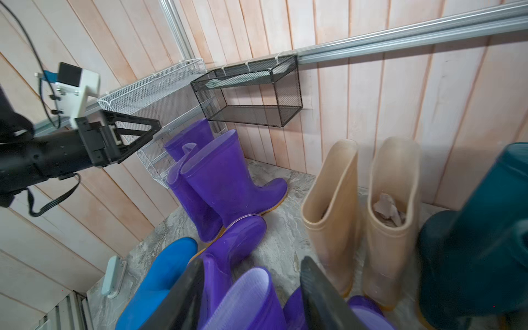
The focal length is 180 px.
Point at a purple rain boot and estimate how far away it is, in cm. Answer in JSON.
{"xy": [215, 171], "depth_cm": 45.4}
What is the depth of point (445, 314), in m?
0.272
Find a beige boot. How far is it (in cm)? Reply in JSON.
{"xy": [395, 171], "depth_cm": 28.5}
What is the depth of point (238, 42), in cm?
60.9
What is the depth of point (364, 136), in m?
0.520
